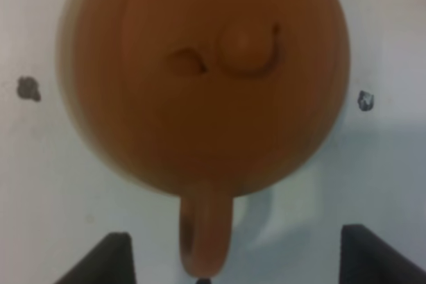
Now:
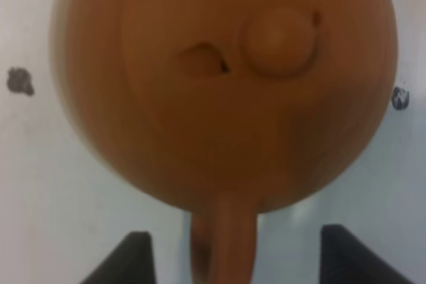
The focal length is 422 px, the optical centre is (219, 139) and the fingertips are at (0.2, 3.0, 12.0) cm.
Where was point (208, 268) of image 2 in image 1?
[192, 242]
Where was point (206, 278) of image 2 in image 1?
[190, 251]
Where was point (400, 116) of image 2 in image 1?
[366, 117]
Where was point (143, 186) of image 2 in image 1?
[139, 173]
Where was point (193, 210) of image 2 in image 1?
[181, 194]
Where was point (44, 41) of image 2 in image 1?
[50, 53]
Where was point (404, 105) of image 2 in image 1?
[369, 107]
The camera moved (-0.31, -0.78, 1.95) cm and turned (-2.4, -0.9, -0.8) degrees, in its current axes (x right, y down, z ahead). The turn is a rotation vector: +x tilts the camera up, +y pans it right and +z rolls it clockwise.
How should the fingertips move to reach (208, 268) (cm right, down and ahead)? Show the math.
Match in image 1: (192, 242)
Lens distortion: small
Corrected for the turn = (192, 242) rotated by (2.4, 0.9, 0.8) degrees = (198, 223)
Shift in y = 223 - 268 = -45 px
Pixels from centre = 223 - 139 = 84 px
Depth = (focal length · move down - pixels from centre · move ahead) / shift = (422 · (-0.78) - 84 · 1.95) / (-45) = (-329.16 - 163.8) / (-45) = -492.96 / (-45) = 11.0 cm
Right of the camera = (x - centre x) · depth / focal length = (208 - 219) · 11.0 / 422 = -0.3 cm
Down from the camera = (y - centre y) · depth / focal length = (268 - 139) · 11.0 / 422 = 3.4 cm
From the fingertips = (right, down, depth) - fingertips = (-0.3, 3.4, 11.0) - (0.2, 3.0, 12.0) = (-0.5, 0.4, -1.0) cm
Between the fingers? yes
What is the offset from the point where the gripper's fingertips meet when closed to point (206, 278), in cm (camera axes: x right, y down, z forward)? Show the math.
Match in image 1: (190, 251)
Lens distortion: small
Corrected for the turn = (190, 251) rotated by (2.4, 0.9, 0.8) degrees = (195, 232)
Shift in y = 232 - 278 = -46 px
Pixels from centre = 232 - 139 = 93 px
Depth = (focal length · move down - pixels from centre · move ahead) / shift = (422 · (-0.78) - 93 · 1.95) / (-46) = (-329.16 - 181.35) / (-46) = -510.51 / (-46) = 11.1 cm
Right of the camera = (x - centre x) · depth / focal length = (206 - 219) · 11.1 / 422 = -0.3 cm
Down from the camera = (y - centre y) · depth / focal length = (278 - 139) · 11.1 / 422 = 3.7 cm
From the fingertips = (right, down, depth) - fingertips = (-0.3, 3.7, 11.1) - (0.2, 3.0, 12.0) = (-0.5, 0.7, -0.9) cm
Between the fingers? yes
